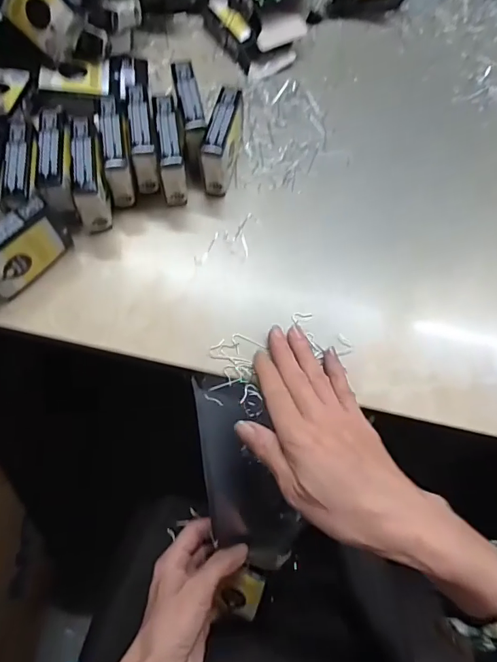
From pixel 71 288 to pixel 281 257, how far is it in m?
0.179

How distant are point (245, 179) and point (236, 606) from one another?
393 mm

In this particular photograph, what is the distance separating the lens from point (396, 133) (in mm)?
438

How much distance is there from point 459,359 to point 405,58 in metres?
0.335

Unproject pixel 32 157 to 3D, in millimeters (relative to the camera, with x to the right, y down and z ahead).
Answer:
(-166, -134, 332)

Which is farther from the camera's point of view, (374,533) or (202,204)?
(202,204)

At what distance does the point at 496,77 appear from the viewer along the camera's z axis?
18.40 inches

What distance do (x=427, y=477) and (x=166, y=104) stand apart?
21.88 inches

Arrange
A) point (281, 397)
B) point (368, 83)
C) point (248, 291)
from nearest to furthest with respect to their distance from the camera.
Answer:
point (281, 397) < point (248, 291) < point (368, 83)

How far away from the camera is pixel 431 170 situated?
42.4 cm

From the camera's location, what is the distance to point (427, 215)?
406 millimetres

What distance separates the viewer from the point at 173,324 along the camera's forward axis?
0.358 meters

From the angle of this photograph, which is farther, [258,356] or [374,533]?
[258,356]

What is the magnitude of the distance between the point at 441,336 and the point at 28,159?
1.179ft

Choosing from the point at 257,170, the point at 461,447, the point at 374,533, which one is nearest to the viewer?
the point at 374,533

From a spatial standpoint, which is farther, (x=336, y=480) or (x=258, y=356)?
(x=258, y=356)

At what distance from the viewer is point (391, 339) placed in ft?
1.205

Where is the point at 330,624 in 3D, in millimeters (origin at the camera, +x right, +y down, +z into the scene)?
(87, 310, 475)

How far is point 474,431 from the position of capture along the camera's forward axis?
0.348 meters

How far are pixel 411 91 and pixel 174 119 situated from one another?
0.263 metres

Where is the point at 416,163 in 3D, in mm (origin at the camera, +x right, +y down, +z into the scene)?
(163, -163, 426)

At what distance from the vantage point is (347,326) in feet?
1.207

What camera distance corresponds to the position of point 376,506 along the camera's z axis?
260 millimetres
